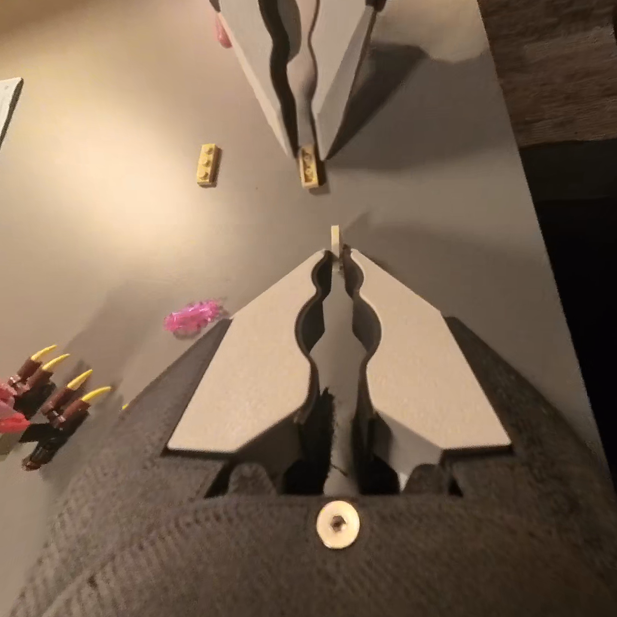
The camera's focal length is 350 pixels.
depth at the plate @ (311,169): 172 mm.
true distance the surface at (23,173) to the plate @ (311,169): 190 mm.
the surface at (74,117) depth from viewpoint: 234 mm.
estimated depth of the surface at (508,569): 46 mm.
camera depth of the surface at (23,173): 232 mm.
